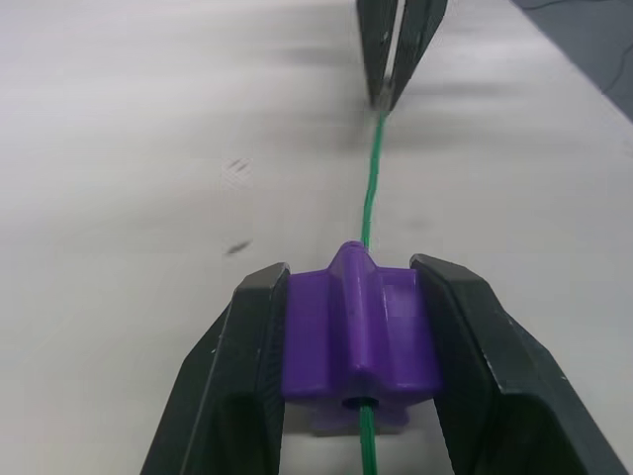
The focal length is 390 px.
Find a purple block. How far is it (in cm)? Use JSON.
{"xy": [359, 341], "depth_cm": 6.8}
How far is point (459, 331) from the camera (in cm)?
6.6
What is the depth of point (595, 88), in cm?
18.7
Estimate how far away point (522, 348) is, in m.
0.061
